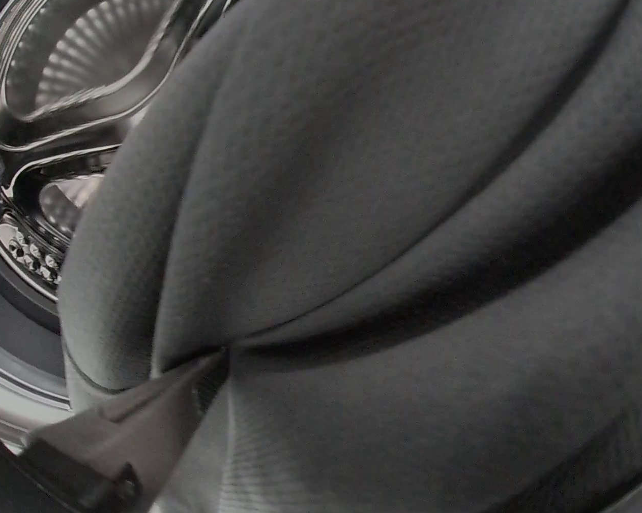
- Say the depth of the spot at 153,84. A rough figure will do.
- 265 mm
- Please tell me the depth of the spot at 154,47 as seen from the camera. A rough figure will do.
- 242 mm
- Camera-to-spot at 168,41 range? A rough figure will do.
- 245 mm
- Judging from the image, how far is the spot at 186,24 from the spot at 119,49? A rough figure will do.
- 93 mm
